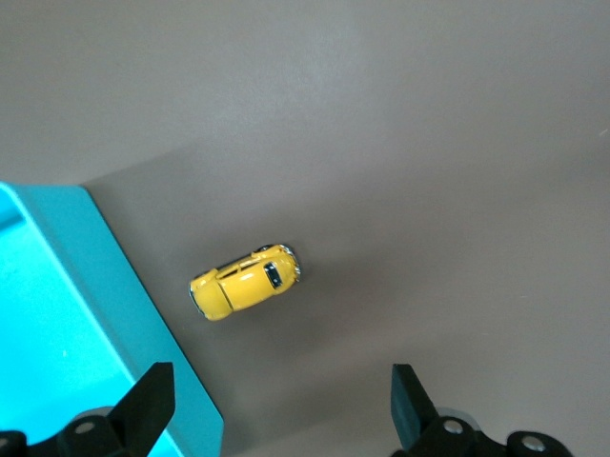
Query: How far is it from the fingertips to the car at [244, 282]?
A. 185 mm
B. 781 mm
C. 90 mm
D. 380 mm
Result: A.
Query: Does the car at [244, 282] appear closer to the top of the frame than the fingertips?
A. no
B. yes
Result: B.
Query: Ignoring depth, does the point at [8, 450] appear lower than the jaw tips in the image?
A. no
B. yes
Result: B.
